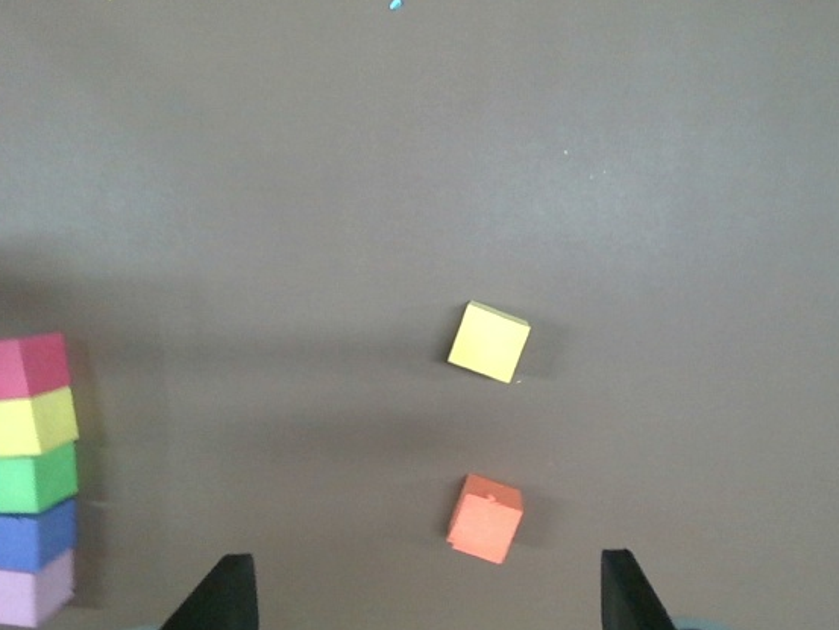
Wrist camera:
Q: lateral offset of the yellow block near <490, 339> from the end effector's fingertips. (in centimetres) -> 3.5cm right.
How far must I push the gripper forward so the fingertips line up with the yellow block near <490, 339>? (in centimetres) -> About 40.1cm.
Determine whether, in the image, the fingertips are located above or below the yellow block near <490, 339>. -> Below.
